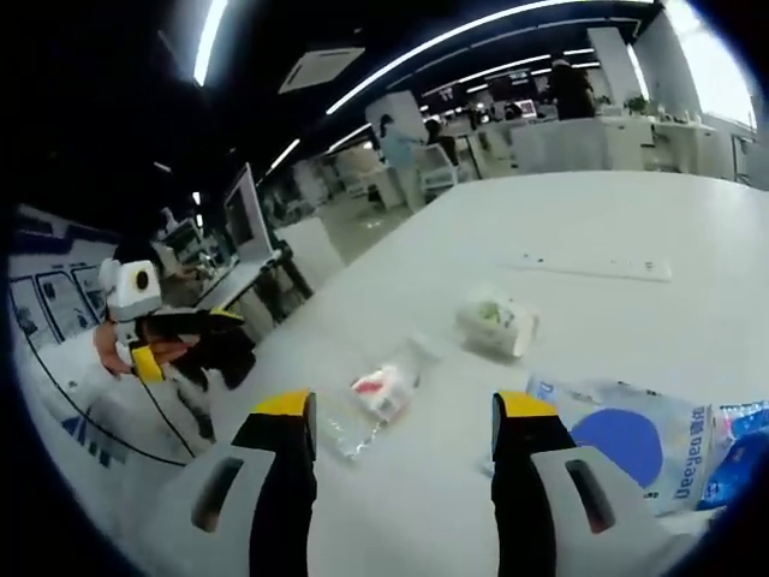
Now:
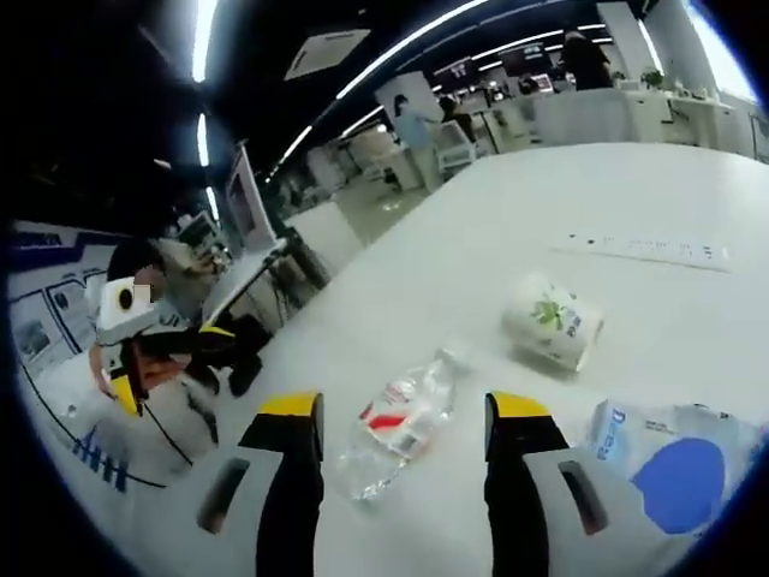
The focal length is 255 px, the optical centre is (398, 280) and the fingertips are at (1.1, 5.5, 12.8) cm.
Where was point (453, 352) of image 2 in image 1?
[419, 342]
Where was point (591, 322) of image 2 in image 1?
[526, 319]
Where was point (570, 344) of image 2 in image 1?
[506, 334]
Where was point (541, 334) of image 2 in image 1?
[485, 328]
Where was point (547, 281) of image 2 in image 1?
[493, 288]
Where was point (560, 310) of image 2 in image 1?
[499, 309]
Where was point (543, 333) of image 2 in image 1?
[487, 327]
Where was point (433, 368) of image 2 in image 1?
[402, 356]
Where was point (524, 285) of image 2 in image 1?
[474, 291]
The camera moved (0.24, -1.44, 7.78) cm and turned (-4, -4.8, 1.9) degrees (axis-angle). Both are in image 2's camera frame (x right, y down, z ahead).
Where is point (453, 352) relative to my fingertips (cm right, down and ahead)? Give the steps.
In image 1: (419, 342)
Lens distortion: too large to triangulate
Depth by eye ≈ 22.2 cm
Right of the camera ≈ 5.0 cm
Down from the camera ≈ 6.6 cm
From the fingertips = (right, down, depth) - fingertips = (5.0, 6.6, 22.2) - (1.1, 5.5, 12.8) = (3.9, 1.1, 9.4) cm
Between the fingers? no
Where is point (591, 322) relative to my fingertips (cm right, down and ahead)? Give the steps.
In image 1: (526, 319)
Lens distortion: too large to triangulate
Depth by eye ≈ 15.2 cm
Right of the camera ≈ 14.8 cm
Down from the camera ≈ 3.2 cm
From the fingertips = (right, down, depth) - fingertips = (14.8, 3.2, 15.2) - (1.1, 5.5, 12.8) = (13.7, -2.3, 2.4) cm
Between the fingers? no
